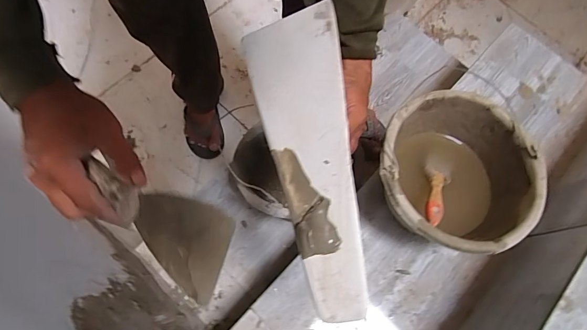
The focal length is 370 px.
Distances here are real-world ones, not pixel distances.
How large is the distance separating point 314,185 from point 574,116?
68.4cm

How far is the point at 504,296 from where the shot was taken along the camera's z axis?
54.2cm

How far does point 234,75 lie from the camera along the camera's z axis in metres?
1.13

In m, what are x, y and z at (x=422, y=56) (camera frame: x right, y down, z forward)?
(0.350, -0.294, 0.964)

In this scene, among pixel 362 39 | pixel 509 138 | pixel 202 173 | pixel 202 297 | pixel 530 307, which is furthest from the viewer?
pixel 202 173

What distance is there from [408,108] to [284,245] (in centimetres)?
41.8

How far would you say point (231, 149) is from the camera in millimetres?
1058

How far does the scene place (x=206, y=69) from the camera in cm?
87.6

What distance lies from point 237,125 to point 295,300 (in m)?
0.61

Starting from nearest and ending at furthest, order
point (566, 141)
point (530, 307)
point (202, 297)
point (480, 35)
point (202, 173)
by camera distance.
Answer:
point (202, 297), point (530, 307), point (566, 141), point (202, 173), point (480, 35)

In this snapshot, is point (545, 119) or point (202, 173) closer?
point (545, 119)

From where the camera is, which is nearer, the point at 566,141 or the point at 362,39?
the point at 362,39

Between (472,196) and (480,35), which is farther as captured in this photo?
(480,35)

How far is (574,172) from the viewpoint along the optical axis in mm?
664

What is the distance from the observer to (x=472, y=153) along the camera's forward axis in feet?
2.05

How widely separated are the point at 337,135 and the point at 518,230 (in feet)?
1.05

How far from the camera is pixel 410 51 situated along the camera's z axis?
97.2 centimetres

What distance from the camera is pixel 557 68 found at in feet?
2.44

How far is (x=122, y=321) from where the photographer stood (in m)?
0.45

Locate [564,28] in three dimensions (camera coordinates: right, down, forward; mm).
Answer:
(950, -481, 1221)

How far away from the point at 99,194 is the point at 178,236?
8.1 cm

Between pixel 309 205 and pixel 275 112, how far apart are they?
0.10 m

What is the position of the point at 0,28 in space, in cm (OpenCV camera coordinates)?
(-24.6, -11.5, 31.8)
